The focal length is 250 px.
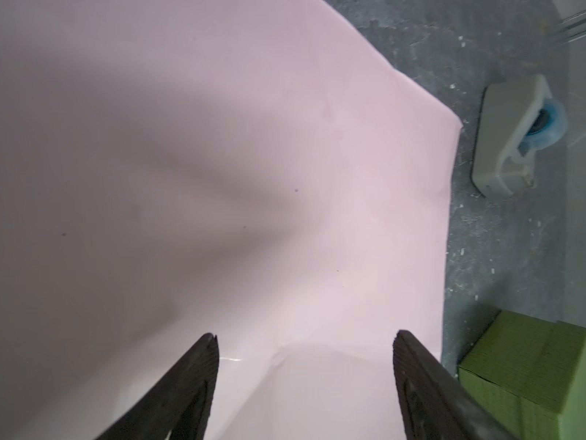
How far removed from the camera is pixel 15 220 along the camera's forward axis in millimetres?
89

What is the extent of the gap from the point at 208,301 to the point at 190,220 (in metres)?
0.038

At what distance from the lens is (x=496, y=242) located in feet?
0.972

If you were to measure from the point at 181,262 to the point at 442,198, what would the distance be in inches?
8.88

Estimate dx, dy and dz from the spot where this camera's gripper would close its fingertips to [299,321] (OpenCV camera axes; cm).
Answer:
(0.0, 0.9, 5.2)

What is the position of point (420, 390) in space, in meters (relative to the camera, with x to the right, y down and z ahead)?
(0.038, 0.047, 0.073)

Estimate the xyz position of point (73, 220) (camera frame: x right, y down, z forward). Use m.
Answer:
(-0.081, 0.000, 0.096)

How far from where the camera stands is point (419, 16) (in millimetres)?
201

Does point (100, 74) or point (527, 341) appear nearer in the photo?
point (100, 74)

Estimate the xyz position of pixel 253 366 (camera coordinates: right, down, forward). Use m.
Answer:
(-0.021, 0.072, 0.135)

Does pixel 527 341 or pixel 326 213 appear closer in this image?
pixel 326 213

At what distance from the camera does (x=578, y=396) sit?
0.213m

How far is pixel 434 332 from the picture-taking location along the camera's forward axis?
0.227 m

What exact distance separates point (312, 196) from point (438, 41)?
0.201 m

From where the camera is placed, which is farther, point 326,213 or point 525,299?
point 525,299

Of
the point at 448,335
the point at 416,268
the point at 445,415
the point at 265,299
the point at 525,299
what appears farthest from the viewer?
the point at 525,299

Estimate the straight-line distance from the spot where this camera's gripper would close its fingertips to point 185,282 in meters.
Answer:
0.061

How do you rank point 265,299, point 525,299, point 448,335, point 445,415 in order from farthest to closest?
1. point 525,299
2. point 448,335
3. point 265,299
4. point 445,415

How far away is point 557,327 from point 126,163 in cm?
41.0

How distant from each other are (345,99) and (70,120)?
0.459ft

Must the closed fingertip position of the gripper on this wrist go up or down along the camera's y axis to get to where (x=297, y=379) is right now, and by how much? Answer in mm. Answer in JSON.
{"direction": "down", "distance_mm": 41}

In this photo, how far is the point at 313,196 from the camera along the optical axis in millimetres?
149

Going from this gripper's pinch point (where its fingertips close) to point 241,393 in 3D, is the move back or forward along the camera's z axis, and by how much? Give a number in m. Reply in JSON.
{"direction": "forward", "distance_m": 0.036}

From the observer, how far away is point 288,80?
13.7cm

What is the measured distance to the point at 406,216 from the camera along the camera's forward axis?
19.6cm

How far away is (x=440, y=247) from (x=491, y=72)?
223mm

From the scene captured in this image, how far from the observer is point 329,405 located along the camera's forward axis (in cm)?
16.2
